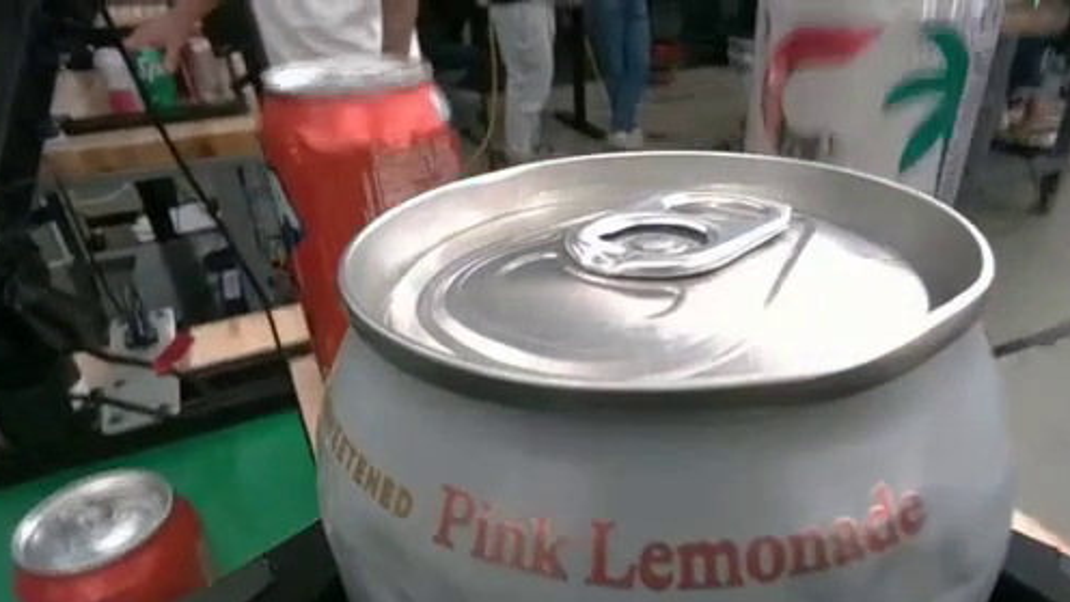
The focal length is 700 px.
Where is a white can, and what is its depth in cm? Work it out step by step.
Position in the image: (872, 65)
Edges: (756, 45), (979, 102)
Size in pixels = √((979 - 756)² + (102 - 45)²) = 230 px
Physical size ≈ 5.5 cm
Depth = focal length × physical size / size in pixels = 700 × 5.5 / 230 = 16.7 cm
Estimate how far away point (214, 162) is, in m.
1.32
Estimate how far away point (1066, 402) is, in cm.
193.5
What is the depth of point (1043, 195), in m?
3.07
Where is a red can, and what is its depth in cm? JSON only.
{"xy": [359, 139], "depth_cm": 21.3}
